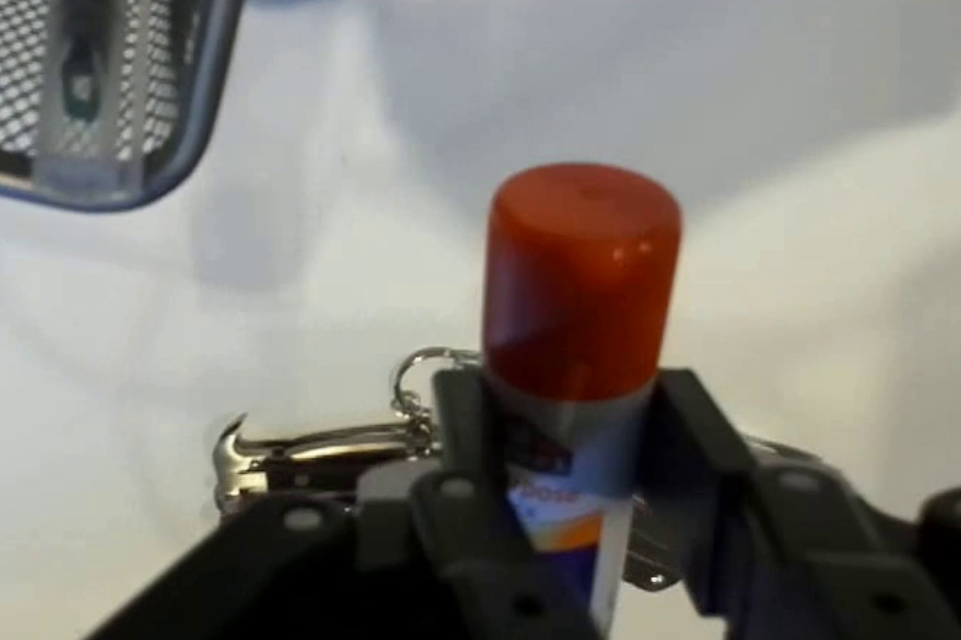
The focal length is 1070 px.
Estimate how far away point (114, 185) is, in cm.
14.6
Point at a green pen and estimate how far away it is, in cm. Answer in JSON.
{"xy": [83, 170], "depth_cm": 14.5}
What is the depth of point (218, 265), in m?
0.298
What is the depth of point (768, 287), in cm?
30.8
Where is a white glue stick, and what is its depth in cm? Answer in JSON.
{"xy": [580, 218], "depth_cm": 13.9}
